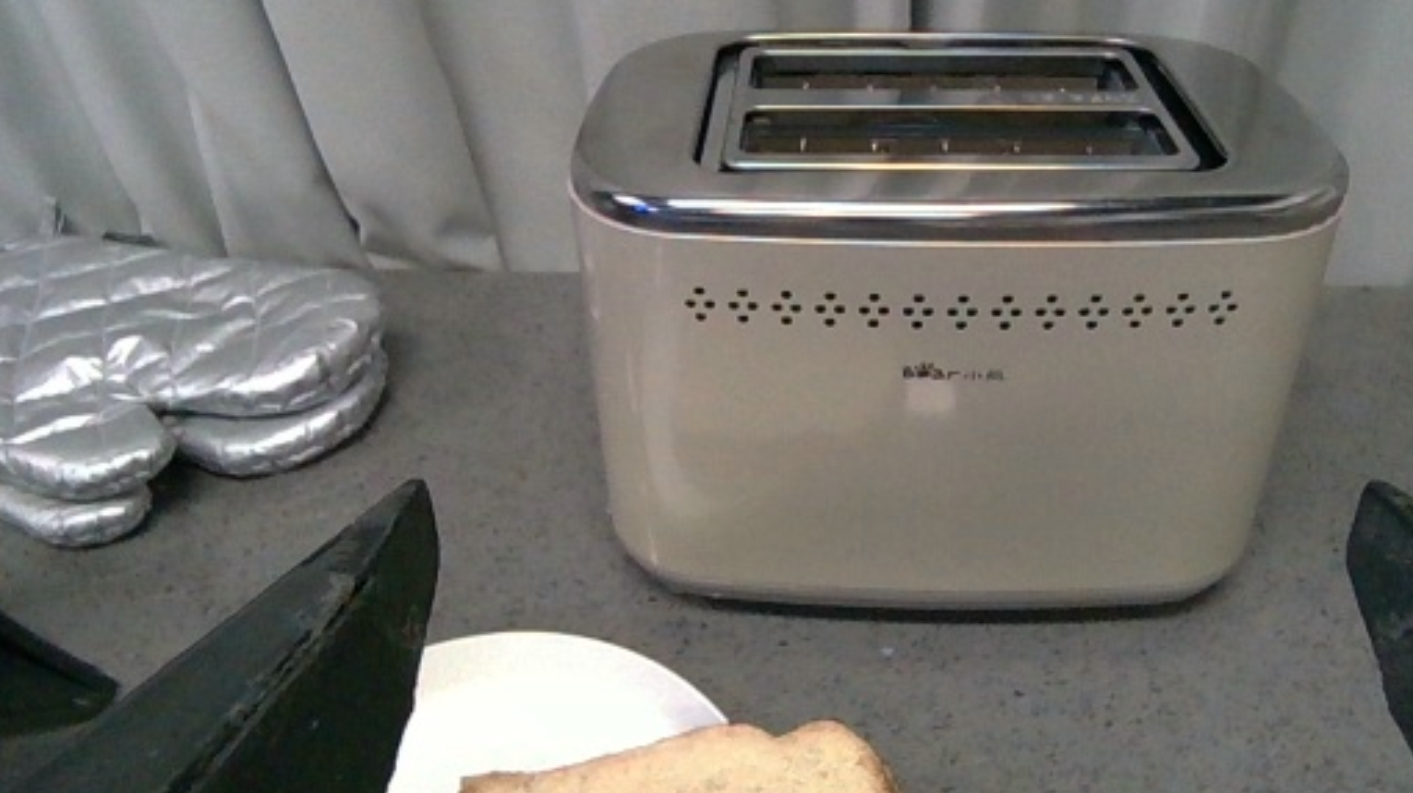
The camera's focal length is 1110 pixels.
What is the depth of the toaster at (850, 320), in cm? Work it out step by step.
True size ≈ 22.6 cm
Edges: (588, 320), (1309, 320)
Apparent size = 1309 − 588 = 721 px
Distance from the camera = focal length × true size ÷ apparent size = 1110 × 22.6 ÷ 721 = 34.8 cm
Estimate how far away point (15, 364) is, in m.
0.499
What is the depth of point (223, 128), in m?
0.574
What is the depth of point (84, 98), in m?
0.584
